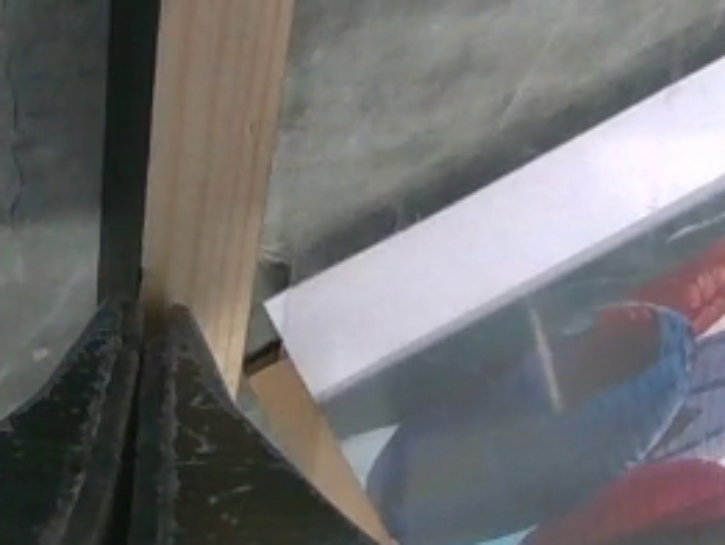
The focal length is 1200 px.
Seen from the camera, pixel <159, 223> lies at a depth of 14 centimetres.
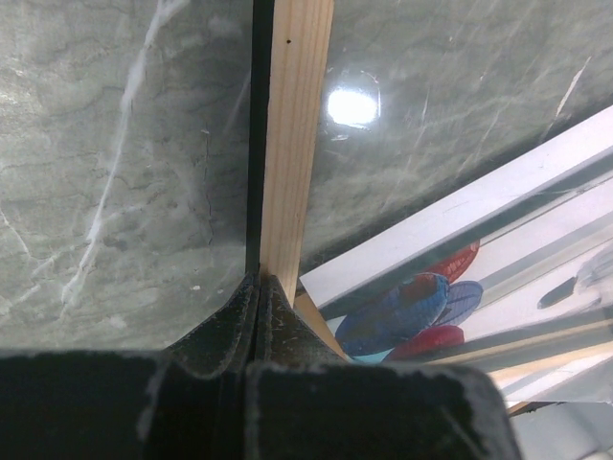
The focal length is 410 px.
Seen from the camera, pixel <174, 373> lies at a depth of 4 centimetres.
